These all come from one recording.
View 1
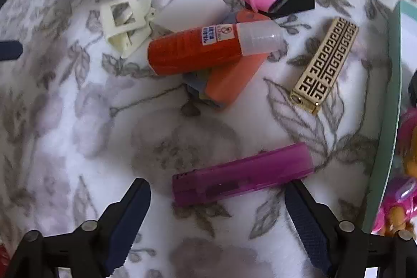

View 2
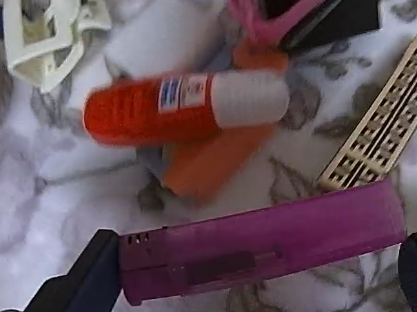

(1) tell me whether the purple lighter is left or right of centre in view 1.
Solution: Right.
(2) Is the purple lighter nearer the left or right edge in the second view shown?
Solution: Right.
